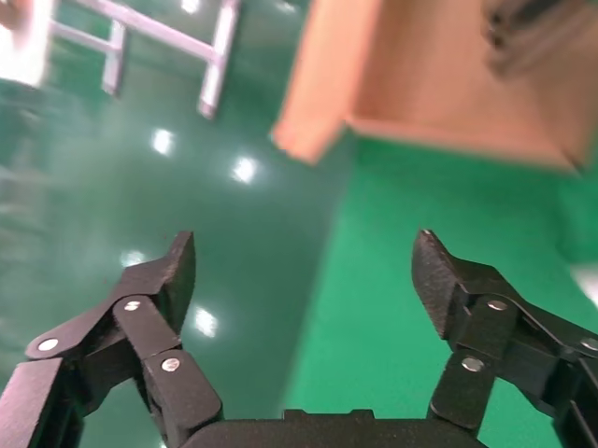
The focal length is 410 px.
Compute the depth of point (456, 87) in camera coordinates. Roughly is fine. 36 cm.
Point (458, 222) is it farther from camera than point (348, 312)? Reply YES or NO. NO.
Check which of point (435, 60) and point (320, 339) is farther from the camera. Point (320, 339).
Need depth of point (471, 236) from the camera. Roughly is fine. 34 cm.
What distance is point (594, 64) from the camera at? Roughly is fine. 30 cm.
How far does point (320, 339) sit from point (471, 236)? Roughly is fine. 18 cm.
